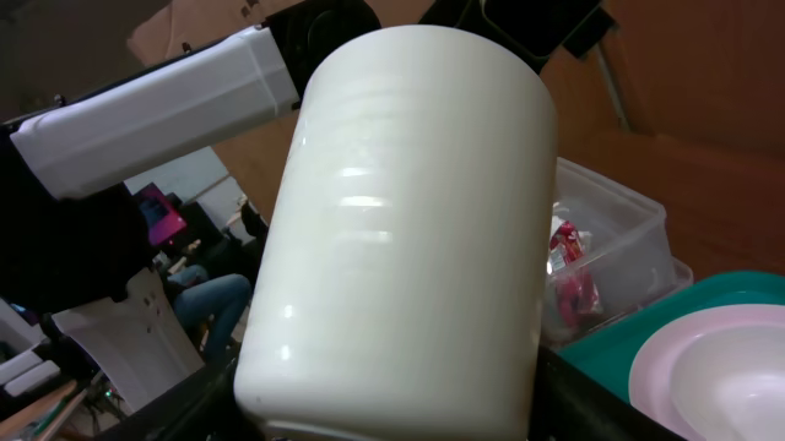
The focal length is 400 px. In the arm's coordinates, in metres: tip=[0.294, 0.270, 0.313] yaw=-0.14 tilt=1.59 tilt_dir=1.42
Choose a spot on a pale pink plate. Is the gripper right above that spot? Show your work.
Pale pink plate: pixel (704, 322)
Where the gripper would land: (388, 364)
Gap right in the picture ≈ 0.183 m
Gap up in the picture ≈ 0.236 m
Picture right, in the arm's axes = (cos(yaw), sin(yaw)) = (cos(-0.14), sin(-0.14)) = (0.990, -0.140)
Picture up, in the arm's axes = (-sin(yaw), cos(yaw)) = (0.140, 0.990)
Move = gap right × picture right + gap up × picture up = 0.183 × (0.990, -0.140) + 0.236 × (0.140, 0.990) = (0.214, 0.208) m
Target = tip + move = (0.294, 0.270) + (0.214, 0.208) = (0.508, 0.478) m
Length of the move = √(0.214² + 0.208²) = 0.298 m
Lined up (within 0.02 m)? 0.298 ≥ 0.02, so no
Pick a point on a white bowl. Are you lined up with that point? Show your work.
White bowl: pixel (729, 368)
Where the gripper would land: (388, 364)
Gap right in the picture ≈ 0.168 m
Gap up in the picture ≈ 0.187 m
Picture right, in the arm's axes = (cos(yaw), sin(yaw)) = (cos(-0.14), sin(-0.14)) = (0.990, -0.140)
Picture up, in the arm's axes = (-sin(yaw), cos(yaw)) = (0.140, 0.990)
Move = gap right × picture right + gap up × picture up = 0.168 × (0.990, -0.140) + 0.187 × (0.140, 0.990) = (0.193, 0.162) m
Target = tip + move = (0.294, 0.270) + (0.193, 0.162) = (0.487, 0.432) m
Length of the move = √(0.193² + 0.162²) = 0.252 m
Lined up (within 0.02 m)? 0.252 ≥ 0.02, so no
